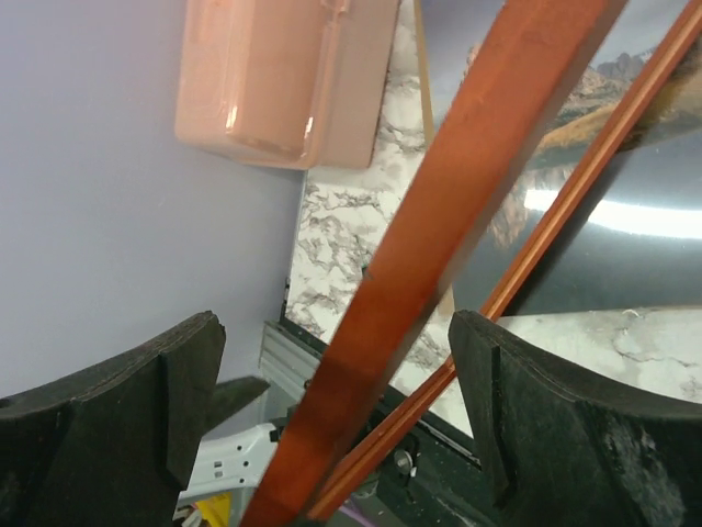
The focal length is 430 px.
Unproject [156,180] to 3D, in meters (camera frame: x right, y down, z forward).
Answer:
(-0.286, -0.123, 0.620)

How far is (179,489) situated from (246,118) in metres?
0.421

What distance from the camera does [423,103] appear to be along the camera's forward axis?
20.72 inches

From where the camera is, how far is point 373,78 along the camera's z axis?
1.828ft

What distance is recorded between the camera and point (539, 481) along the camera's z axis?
83 millimetres

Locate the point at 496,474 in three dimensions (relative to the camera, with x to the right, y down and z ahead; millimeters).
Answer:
(36, 53, 109)

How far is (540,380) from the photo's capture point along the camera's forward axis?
84 millimetres

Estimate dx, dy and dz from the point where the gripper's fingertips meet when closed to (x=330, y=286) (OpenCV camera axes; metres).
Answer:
(-0.030, 0.011, 0.516)

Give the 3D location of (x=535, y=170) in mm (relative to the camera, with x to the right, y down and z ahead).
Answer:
(176, -92, 415)

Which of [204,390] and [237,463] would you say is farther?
[237,463]

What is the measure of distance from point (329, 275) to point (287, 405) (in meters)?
0.255

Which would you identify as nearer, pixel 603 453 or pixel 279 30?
pixel 603 453

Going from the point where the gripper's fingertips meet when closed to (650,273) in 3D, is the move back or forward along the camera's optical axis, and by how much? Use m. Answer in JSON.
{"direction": "forward", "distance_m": 0.195}

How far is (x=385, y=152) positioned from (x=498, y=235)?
210 mm

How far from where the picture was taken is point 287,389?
747mm

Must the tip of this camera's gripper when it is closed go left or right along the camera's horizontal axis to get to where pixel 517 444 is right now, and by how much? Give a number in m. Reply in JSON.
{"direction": "right", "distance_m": 0.042}

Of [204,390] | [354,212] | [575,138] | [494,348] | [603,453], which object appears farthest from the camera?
[354,212]

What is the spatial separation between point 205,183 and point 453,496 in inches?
21.58

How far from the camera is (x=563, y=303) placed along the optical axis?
1.301 ft

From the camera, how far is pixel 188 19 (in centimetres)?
56.0

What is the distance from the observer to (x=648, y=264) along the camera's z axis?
34.4cm

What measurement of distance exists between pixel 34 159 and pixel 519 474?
0.636 m

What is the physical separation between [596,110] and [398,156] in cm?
24.1

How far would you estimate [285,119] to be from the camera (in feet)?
1.602

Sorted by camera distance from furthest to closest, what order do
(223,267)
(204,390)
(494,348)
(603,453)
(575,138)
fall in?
(223,267) > (575,138) > (204,390) > (494,348) > (603,453)

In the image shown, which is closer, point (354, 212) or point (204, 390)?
point (204, 390)

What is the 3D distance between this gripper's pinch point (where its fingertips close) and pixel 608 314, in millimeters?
316
